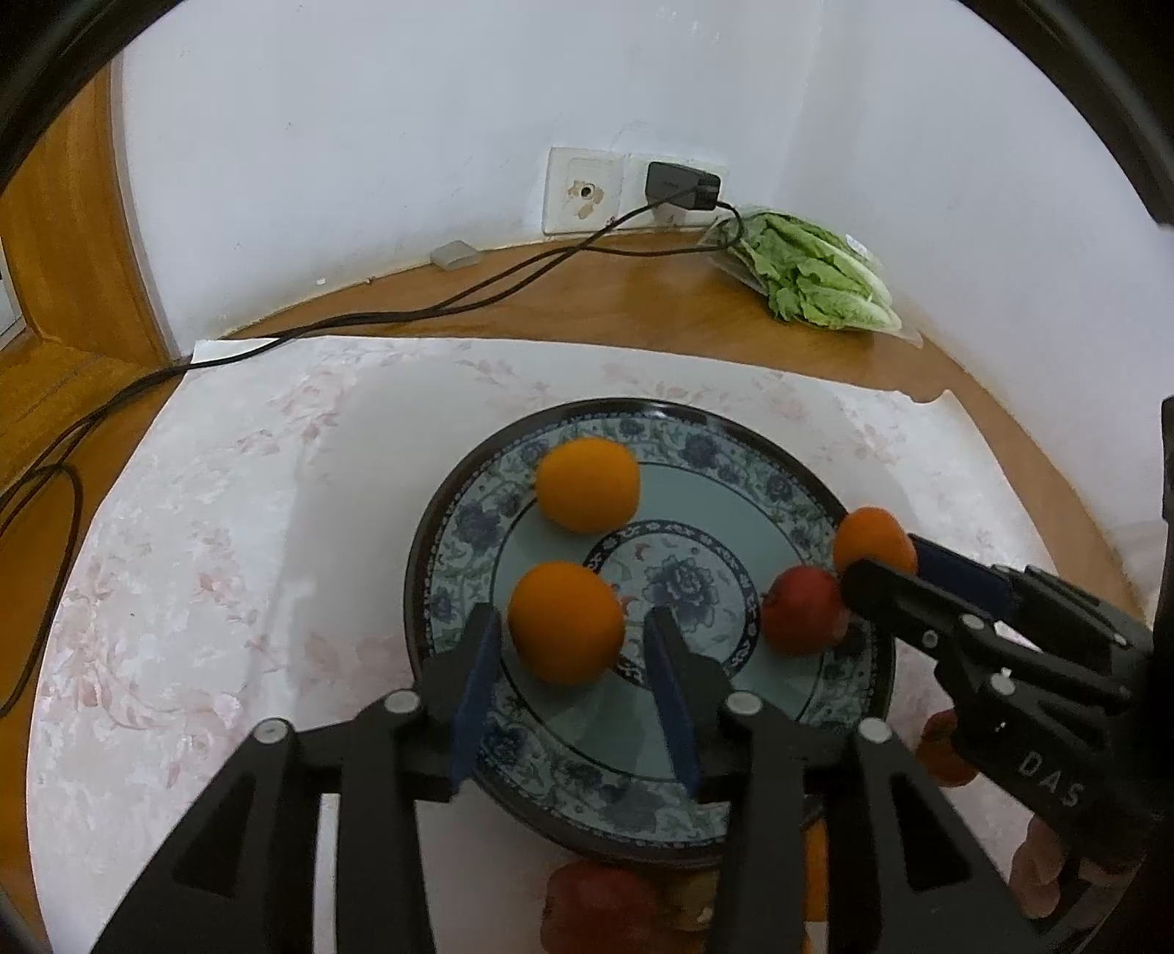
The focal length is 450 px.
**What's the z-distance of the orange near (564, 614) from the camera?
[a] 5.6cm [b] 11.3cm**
[b]

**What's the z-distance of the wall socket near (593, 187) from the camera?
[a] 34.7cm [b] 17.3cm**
[a]

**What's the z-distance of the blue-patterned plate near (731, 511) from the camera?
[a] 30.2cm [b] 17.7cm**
[b]

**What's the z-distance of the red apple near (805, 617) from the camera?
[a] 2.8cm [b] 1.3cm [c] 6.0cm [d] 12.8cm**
[d]

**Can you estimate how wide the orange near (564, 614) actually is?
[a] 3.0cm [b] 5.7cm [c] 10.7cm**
[a]

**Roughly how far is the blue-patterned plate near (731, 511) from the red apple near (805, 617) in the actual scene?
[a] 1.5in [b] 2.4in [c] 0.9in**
[b]

